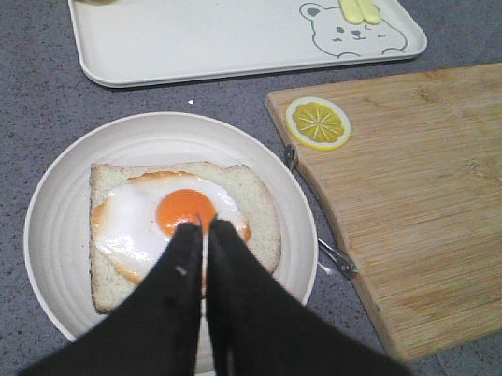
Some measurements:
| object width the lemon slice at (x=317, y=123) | 5.9 cm |
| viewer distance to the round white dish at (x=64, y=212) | 33.0 cm |
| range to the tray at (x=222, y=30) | 48.6 cm |
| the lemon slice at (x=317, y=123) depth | 39.8 cm |
